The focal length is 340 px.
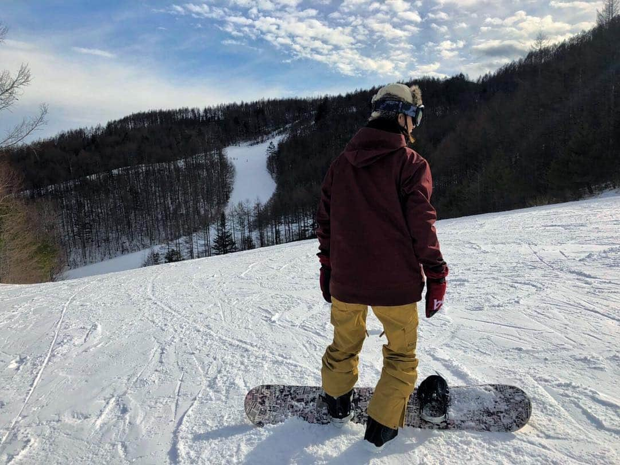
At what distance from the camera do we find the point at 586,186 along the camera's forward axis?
976 inches

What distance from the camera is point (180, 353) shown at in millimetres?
3060

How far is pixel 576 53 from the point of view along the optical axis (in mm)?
40965

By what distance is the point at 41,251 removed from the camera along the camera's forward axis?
1077 inches

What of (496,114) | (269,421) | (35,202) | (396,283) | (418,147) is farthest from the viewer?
(35,202)

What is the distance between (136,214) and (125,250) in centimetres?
1024

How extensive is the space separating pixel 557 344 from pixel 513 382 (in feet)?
2.36

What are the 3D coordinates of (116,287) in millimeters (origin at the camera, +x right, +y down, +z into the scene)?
(-3321, 949, 5880)

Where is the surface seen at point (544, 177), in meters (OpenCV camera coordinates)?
(21.15, -4.98, 30.88)

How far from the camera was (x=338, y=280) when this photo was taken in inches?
72.8

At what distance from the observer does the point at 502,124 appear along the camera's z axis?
46272 millimetres

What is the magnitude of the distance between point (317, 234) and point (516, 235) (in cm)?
631

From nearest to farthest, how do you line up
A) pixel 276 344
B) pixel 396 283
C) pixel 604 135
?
pixel 396 283 < pixel 276 344 < pixel 604 135

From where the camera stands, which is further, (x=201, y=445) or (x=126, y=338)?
(x=126, y=338)

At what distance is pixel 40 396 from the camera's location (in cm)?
248

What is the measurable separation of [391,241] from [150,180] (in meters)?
78.4

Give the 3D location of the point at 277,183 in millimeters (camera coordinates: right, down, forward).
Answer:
(-7132, -10758, 74431)

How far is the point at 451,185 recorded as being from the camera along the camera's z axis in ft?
149

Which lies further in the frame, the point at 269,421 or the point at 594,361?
the point at 594,361

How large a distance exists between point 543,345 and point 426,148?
58.5 meters

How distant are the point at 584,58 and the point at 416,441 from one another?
2073 inches

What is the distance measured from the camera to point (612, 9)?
38.6 m

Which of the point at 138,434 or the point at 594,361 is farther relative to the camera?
the point at 594,361
